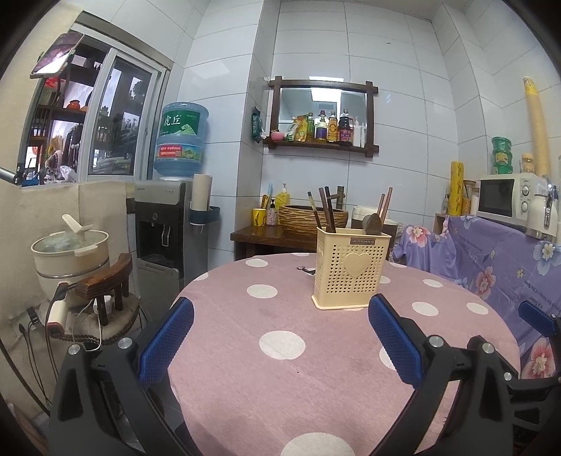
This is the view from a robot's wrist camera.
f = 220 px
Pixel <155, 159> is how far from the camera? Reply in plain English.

Its depth is about 89.5 centimeters.

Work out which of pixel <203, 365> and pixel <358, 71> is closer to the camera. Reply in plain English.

Closer: pixel <203, 365>

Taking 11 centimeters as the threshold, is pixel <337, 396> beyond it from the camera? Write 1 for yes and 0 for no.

1

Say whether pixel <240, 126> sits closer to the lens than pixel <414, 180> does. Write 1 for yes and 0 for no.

1

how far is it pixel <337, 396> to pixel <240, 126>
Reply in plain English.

That's roughly 116.5 centimeters.

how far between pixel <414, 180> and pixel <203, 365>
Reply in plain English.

They're about 154.2 centimeters apart.

